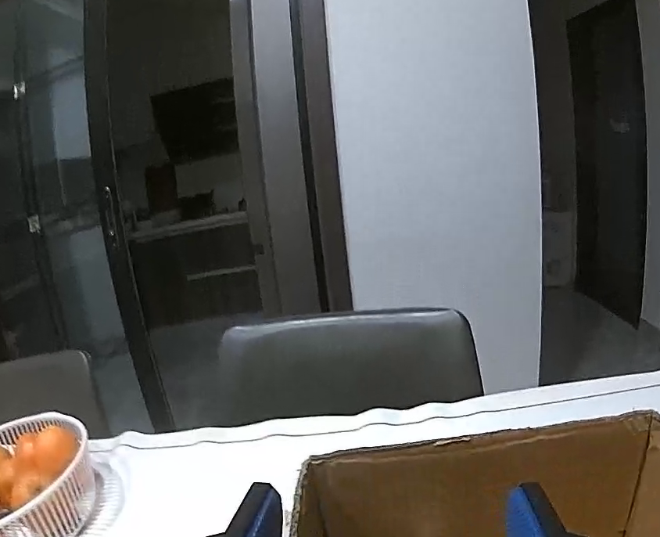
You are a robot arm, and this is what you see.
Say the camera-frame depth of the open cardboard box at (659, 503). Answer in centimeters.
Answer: Approx. 23.0 cm.
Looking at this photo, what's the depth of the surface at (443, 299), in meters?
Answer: Approx. 1.405 m.
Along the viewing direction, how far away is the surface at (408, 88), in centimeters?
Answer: Approx. 128.0 cm.
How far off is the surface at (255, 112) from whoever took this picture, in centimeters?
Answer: Approx. 153.7 cm.
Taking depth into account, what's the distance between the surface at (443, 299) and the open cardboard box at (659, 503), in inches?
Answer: Approx. 46.6 in.
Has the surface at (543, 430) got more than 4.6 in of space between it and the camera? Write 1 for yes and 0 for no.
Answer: 1
